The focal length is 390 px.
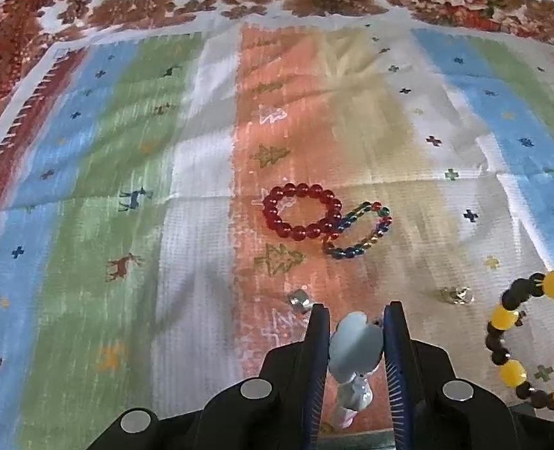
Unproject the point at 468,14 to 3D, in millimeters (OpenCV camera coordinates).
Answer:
(405, -477, 706)

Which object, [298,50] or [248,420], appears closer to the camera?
[248,420]

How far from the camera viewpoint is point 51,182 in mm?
405

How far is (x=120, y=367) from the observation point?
27.1 centimetres

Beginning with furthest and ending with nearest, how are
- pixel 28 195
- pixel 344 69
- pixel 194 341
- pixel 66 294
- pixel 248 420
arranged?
pixel 344 69 > pixel 28 195 > pixel 66 294 > pixel 194 341 > pixel 248 420

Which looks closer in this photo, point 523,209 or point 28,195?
point 523,209

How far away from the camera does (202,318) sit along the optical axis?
29.9 centimetres

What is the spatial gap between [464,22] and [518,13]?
0.739 feet

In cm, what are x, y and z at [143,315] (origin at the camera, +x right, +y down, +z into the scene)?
(-11.0, 7.2, 30.2)

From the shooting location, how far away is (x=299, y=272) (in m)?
0.328

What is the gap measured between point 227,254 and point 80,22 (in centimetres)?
70.7

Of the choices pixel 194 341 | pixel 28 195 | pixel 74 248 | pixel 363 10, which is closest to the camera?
pixel 194 341

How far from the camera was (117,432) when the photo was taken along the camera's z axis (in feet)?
0.222

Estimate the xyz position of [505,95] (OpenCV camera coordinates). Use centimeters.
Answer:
(34.2, -20.3, 50.5)

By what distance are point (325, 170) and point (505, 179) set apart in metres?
0.205

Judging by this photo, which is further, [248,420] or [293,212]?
[293,212]

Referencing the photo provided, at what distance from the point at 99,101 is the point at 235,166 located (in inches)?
10.21

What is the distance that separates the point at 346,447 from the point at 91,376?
0.195m

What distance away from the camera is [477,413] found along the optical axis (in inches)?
2.49

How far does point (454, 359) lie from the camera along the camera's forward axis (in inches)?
10.53

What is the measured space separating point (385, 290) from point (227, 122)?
27.3 centimetres

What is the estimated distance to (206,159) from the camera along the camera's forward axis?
419 mm

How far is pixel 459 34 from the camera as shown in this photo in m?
0.647
